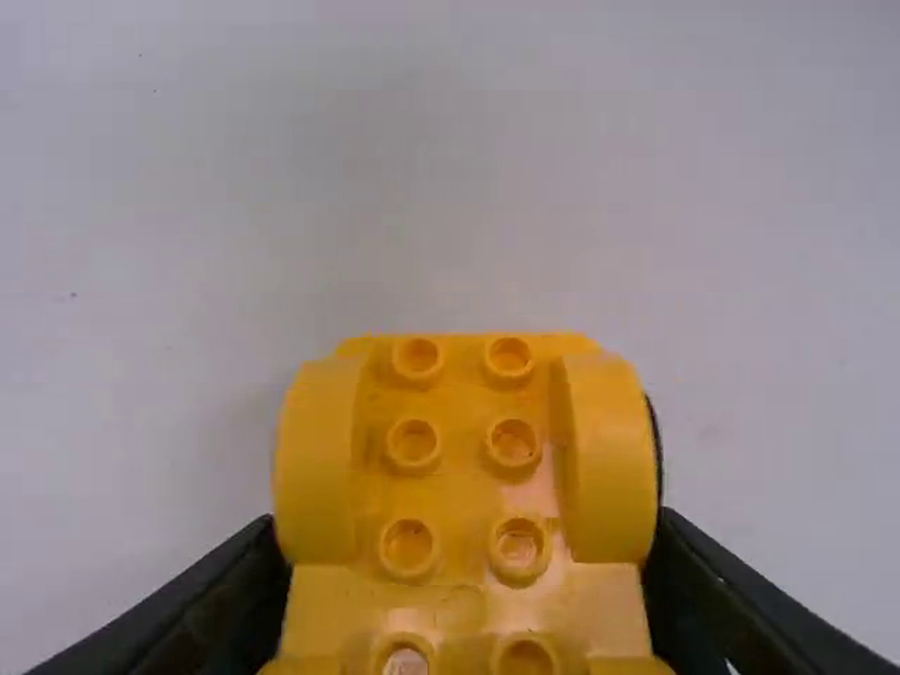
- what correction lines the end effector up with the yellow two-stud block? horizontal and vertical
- 0.0 centimetres left and 1.7 centimetres up, then it's aligned.
